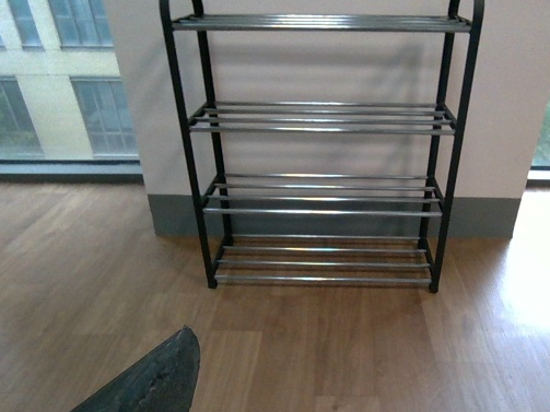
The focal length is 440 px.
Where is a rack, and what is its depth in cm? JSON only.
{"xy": [247, 258], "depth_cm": 103.1}
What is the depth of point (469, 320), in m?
0.847
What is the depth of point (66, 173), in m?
1.386
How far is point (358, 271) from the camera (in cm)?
98.5
